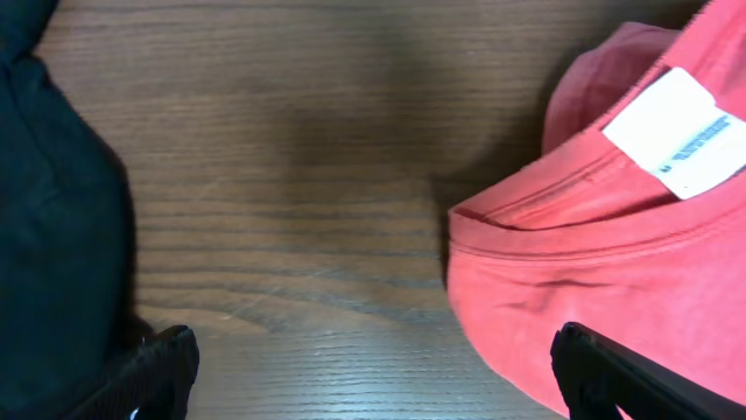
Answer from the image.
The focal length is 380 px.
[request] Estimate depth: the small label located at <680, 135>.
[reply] 14.7 cm.
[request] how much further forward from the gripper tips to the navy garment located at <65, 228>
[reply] 11.1 cm.
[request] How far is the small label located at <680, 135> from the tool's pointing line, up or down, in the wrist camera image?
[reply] Up: 3.4 cm.
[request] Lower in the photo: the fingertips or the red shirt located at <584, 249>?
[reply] The fingertips.
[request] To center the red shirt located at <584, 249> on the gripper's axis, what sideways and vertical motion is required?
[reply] Right: 10.5 cm, then down: 2.8 cm.
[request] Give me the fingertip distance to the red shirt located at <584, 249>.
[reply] 14.2 cm.
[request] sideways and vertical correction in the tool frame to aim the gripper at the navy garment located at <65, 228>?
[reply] Left: 17.1 cm, then down: 2.8 cm.
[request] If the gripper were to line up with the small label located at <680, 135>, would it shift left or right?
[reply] Right.
